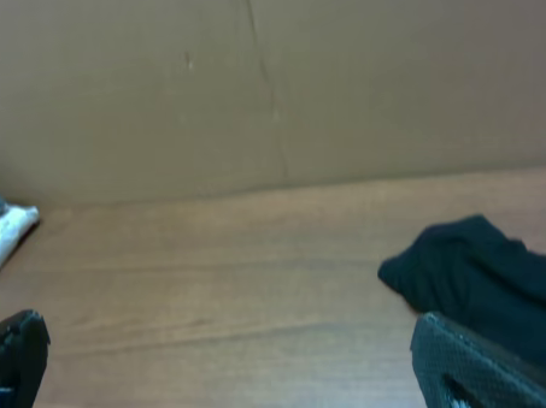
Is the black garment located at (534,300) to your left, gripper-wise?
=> no
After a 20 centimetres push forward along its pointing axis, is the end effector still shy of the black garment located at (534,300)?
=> yes
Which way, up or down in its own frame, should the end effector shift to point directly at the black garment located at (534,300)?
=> down
